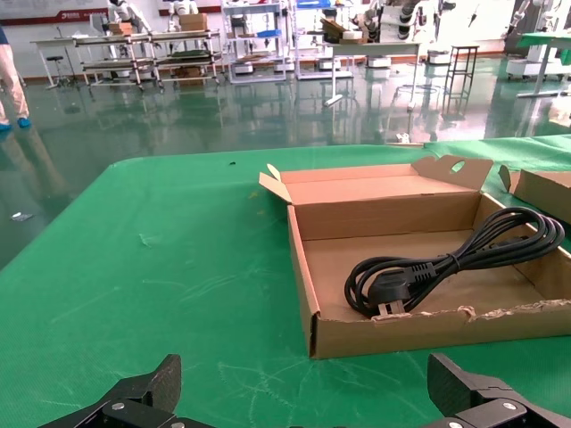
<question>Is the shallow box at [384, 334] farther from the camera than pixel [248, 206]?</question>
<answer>No.</answer>
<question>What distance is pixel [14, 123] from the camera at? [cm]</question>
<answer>380.3 centimeters.</answer>
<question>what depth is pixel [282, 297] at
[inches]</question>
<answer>14.7 inches.</answer>
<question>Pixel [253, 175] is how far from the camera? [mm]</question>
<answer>660 millimeters.</answer>
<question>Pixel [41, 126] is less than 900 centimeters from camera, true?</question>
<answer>Yes.</answer>
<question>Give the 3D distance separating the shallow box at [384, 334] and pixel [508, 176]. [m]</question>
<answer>0.394 meters.</answer>
